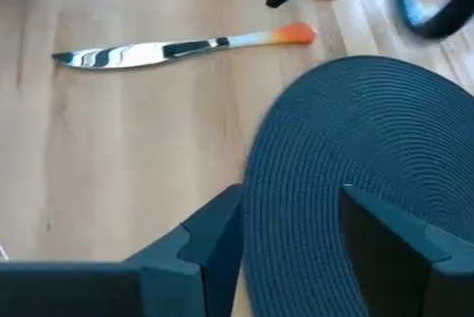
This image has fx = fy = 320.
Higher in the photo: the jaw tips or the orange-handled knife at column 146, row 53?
the orange-handled knife at column 146, row 53

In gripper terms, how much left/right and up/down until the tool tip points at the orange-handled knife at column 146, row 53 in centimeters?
left: 10.6 centimetres and up: 3.6 centimetres

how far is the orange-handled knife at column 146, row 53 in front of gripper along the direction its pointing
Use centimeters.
16.7 centimetres

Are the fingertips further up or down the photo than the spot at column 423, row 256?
up

